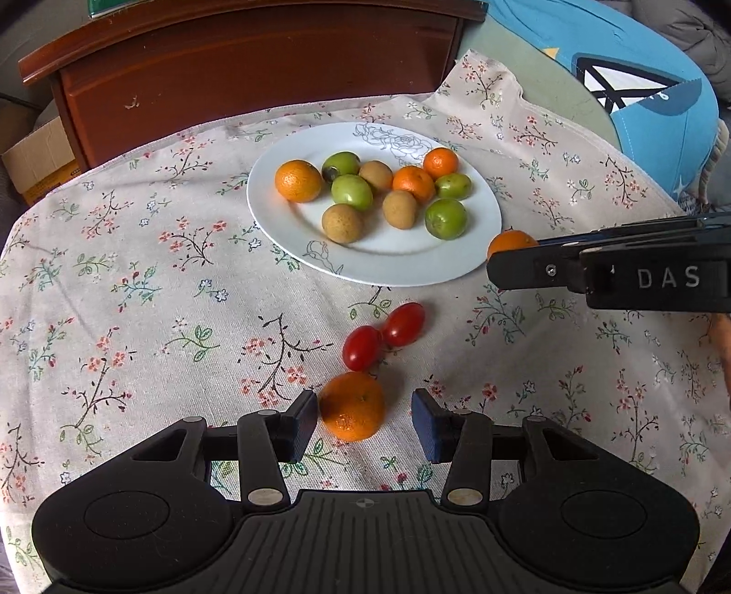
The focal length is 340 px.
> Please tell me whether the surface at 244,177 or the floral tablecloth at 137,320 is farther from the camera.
The surface at 244,177
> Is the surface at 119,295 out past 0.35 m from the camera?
No
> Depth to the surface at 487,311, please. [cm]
21.6 cm
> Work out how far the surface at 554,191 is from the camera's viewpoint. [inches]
12.7 in
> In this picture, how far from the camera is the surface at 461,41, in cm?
32.9 cm
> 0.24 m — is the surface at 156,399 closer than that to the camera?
Yes
